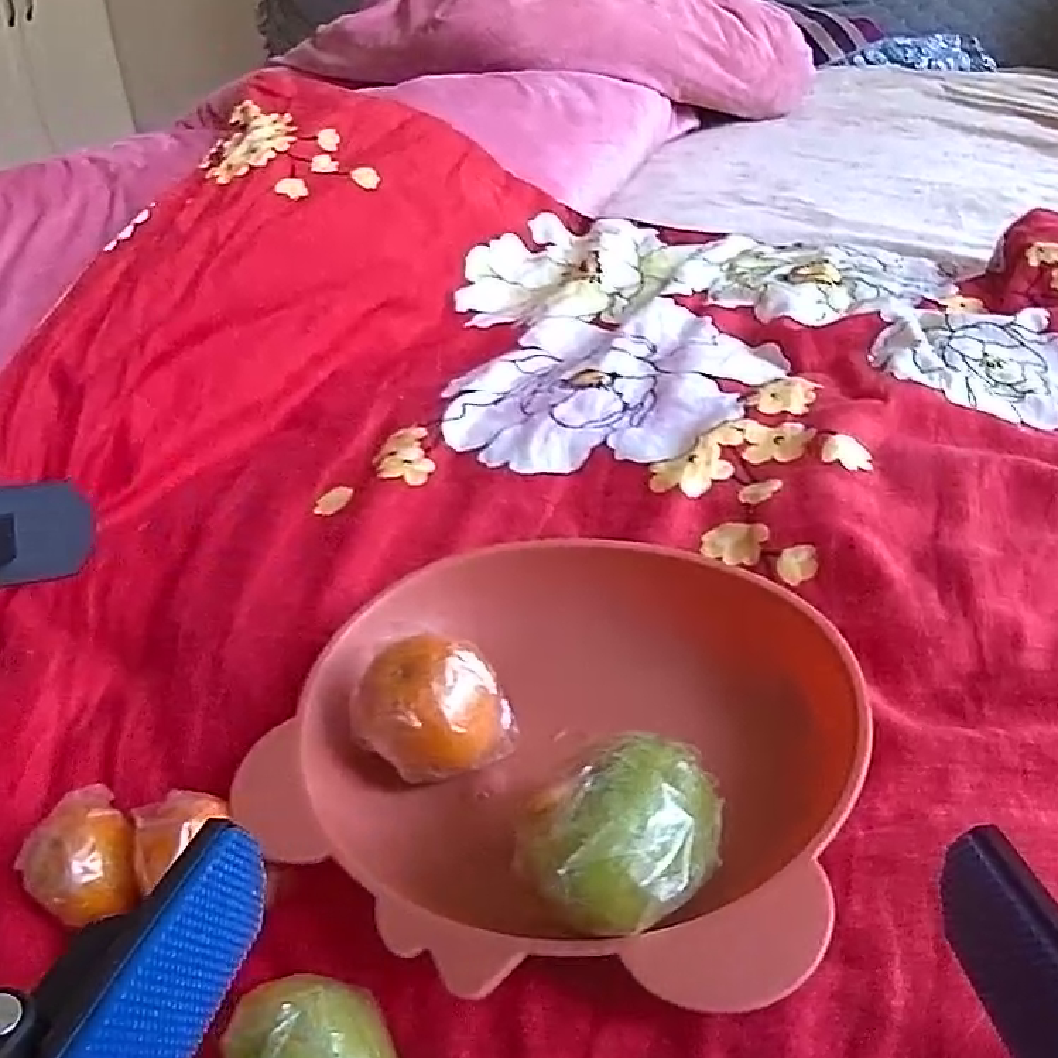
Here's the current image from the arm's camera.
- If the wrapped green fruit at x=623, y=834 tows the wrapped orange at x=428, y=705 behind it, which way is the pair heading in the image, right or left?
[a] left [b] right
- [b] right
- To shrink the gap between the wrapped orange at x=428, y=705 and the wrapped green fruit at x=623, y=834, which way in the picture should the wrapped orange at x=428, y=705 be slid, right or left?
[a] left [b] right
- [b] right
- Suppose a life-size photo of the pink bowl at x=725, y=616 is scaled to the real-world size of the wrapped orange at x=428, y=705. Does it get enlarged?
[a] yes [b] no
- [b] no
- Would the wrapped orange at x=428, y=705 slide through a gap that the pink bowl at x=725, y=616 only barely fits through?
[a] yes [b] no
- [a] yes
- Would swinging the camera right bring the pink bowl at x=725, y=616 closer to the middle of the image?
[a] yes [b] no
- [a] yes
